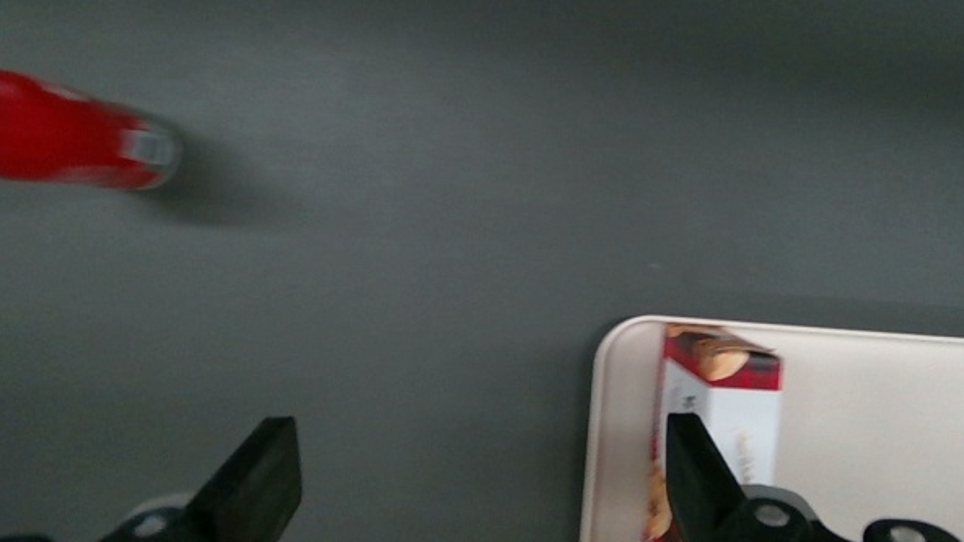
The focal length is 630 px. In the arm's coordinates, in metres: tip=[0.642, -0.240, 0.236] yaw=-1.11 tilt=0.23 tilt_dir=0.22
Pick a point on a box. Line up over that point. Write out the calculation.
Box: at (717, 376)
Spot straight below the gripper: (482, 317)
Error right in the image ≈ 0.123 m
Error up in the image ≈ -0.025 m
Image right, in the arm's axes = (cos(yaw), sin(yaw)) = (cos(-1.11), sin(-1.11)) = (0.445, -0.896)
Image up, in the arm's axes = (-sin(yaw), cos(yaw)) = (0.896, 0.445)
Move = error right · image right + error up · image up = 0.123 · (0.445, -0.896) + (-0.025) · (0.896, 0.445) = (0.032, -0.121) m
Goal = tip + move = (0.642, -0.240) + (0.032, -0.121) = (0.674, -0.361) m
Distance to move = √(0.032² + (-0.121)²) = 0.125 m
Lined up already (within 0.02 m)? 0.125 ≥ 0.02, so no
